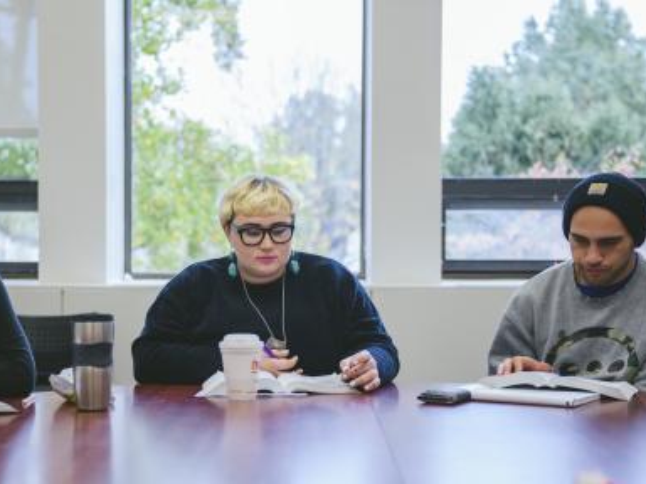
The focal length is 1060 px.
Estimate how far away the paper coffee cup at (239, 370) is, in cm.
257.0
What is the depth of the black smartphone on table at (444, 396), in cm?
252.0
